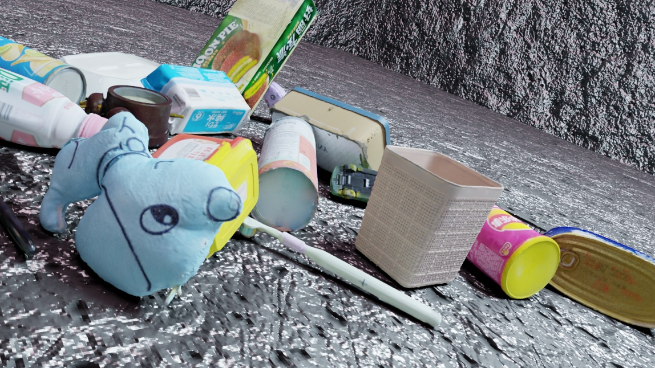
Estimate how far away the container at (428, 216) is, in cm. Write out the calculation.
Edge pixels: (450, 157), (388, 275)
Physical span across the view ≈ 12.9 cm
Span in pixels = √((450 - 388)² + (275 - 157)²) = 133 px
Focal length ≈ 520 px
Distance = focal length · physical span / span in pixels = 520 · 12.9 / 133 = 50.4 cm
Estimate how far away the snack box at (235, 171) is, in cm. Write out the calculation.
Edge pixels: (175, 135), (230, 238)
Physical span across the view ≈ 9.7 cm
Span in pixels = √((230 - 175)² + (238 - 135)²) = 117 px
Distance = focal length · physical span / span in pixels = 520 · 9.7 / 117 = 43.1 cm
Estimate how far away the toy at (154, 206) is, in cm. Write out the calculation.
Edge pixels: (60, 149), (206, 257)
Physical span across the view ≈ 12.7 cm
Span in pixels = √((206 - 60)² + (257 - 149)²) = 182 px
Distance = focal length · physical span / span in pixels = 520 · 12.7 / 182 = 36.3 cm
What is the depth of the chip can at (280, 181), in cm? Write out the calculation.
Edge pixels: (294, 116), (280, 230)
Physical span across the view ≈ 13.0 cm
Span in pixels = √((294 - 280)² + (230 - 116)²) = 115 px
Distance = focal length · physical span / span in pixels = 520 · 13.0 / 115 = 58.8 cm
